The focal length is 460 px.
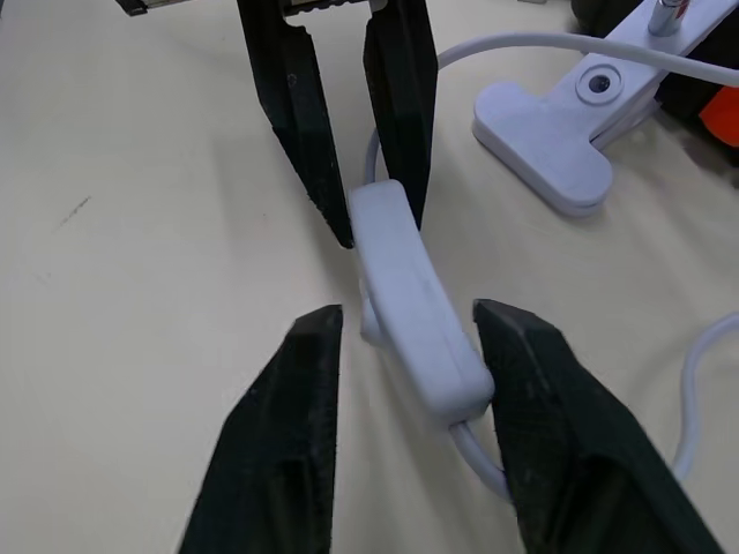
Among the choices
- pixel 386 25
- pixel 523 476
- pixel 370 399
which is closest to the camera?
pixel 523 476

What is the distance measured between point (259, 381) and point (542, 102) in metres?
0.200

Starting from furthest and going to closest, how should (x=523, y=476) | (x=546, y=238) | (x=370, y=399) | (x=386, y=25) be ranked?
(x=546, y=238), (x=370, y=399), (x=386, y=25), (x=523, y=476)

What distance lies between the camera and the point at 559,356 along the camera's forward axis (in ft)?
0.235

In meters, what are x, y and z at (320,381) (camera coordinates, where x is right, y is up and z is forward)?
(-0.007, -0.016, 0.071)

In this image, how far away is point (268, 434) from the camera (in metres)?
0.064

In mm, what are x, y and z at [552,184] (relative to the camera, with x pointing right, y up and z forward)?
(81, 39, 193)

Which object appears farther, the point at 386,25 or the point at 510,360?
the point at 386,25

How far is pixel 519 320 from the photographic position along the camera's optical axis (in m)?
0.077

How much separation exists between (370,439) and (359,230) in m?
0.085

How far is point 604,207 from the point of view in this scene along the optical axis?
0.212 metres

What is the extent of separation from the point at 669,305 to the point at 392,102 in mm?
148

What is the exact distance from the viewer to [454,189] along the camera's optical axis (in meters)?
0.206

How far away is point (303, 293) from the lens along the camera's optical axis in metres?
0.175

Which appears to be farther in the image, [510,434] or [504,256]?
[504,256]

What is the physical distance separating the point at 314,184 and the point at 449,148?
0.389ft

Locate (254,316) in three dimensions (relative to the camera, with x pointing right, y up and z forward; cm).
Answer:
(-4.0, -1.5, 16.8)

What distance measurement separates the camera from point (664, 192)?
0.729 feet

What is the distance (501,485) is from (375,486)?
2.81 inches

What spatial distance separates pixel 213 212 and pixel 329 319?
0.127m

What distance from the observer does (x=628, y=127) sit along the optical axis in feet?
0.758

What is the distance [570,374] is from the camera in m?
0.069

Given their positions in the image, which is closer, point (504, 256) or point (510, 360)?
point (510, 360)
